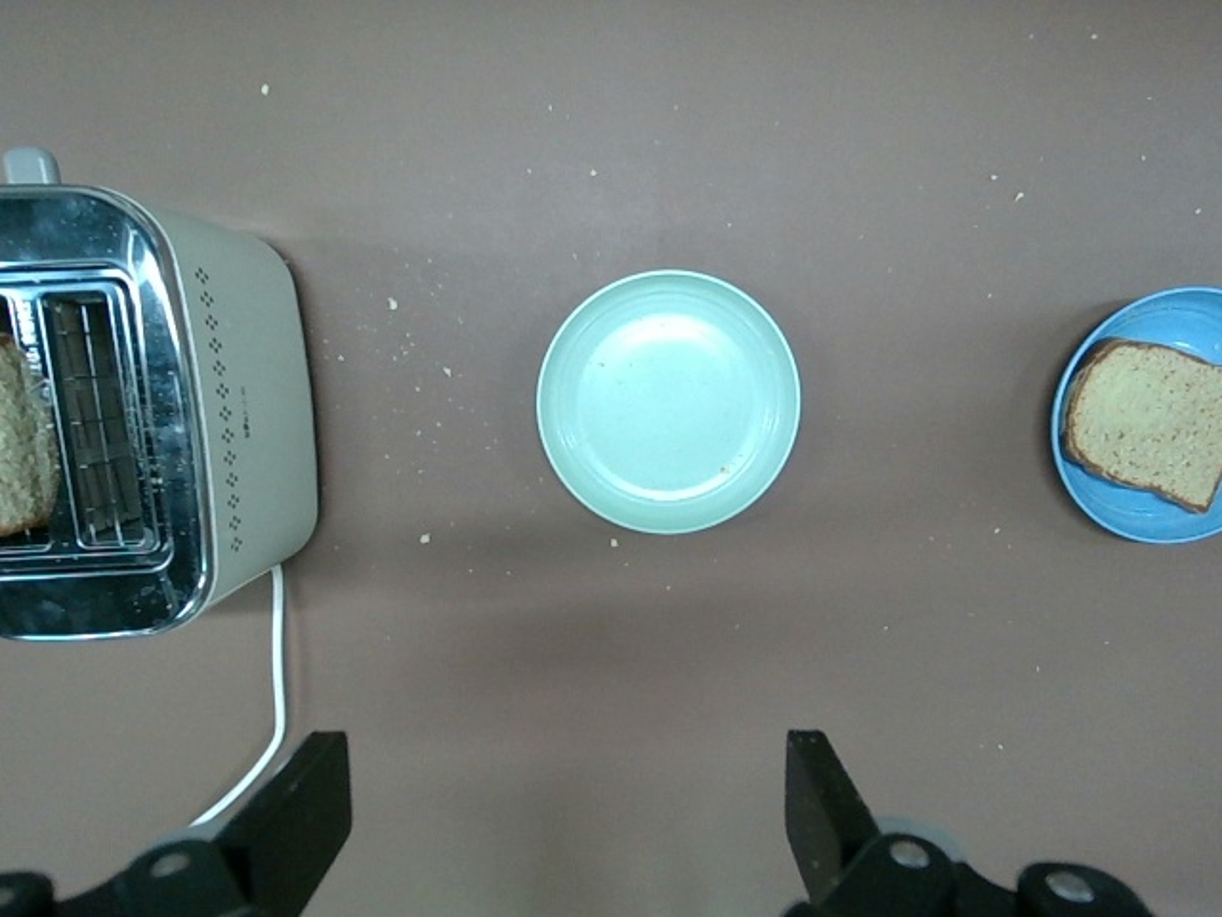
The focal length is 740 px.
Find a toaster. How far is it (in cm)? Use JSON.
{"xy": [155, 319], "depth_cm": 38.8}
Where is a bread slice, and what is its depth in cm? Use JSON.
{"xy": [1142, 409], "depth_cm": 55.6}
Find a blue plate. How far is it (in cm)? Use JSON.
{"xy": [1180, 319], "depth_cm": 56.4}
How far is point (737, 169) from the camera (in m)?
0.55
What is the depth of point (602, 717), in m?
0.62
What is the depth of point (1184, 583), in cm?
60.5
